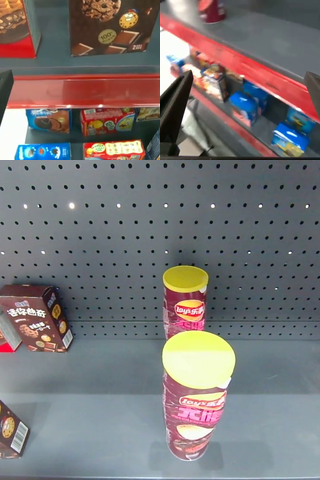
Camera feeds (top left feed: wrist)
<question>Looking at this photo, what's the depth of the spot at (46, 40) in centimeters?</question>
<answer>24 centimeters</answer>
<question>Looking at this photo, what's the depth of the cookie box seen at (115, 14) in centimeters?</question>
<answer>18 centimeters</answer>
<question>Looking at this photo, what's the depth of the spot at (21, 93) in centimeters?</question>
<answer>21 centimeters</answer>
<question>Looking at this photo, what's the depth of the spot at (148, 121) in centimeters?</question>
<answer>56 centimeters</answer>
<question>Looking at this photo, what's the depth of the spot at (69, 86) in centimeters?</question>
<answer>21 centimeters</answer>
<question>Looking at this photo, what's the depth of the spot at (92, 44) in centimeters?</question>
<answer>20 centimeters</answer>
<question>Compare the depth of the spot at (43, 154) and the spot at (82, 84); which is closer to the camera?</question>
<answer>the spot at (82, 84)</answer>
